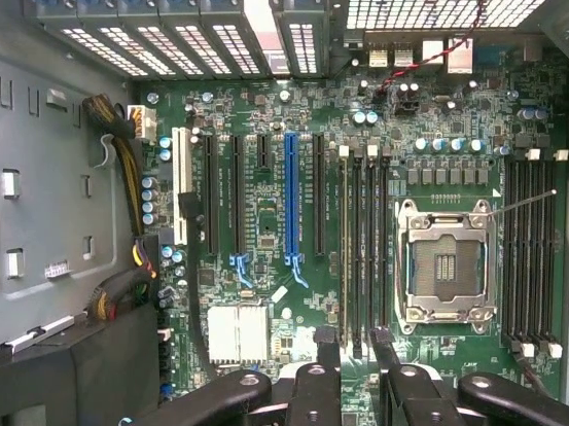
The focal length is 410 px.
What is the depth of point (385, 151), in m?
0.29
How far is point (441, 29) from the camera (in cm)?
26.5
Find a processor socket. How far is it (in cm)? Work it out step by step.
Position in the image: (446, 248)
Edge pixels: (445, 212), (445, 322)
Size in pixels = 322 - 212 = 110 px
Physical size ≈ 8.3 cm
Depth = focal length · physical size / size in pixels = 410 · 8.3 / 110 = 30.9 cm
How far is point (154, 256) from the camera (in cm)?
30.2
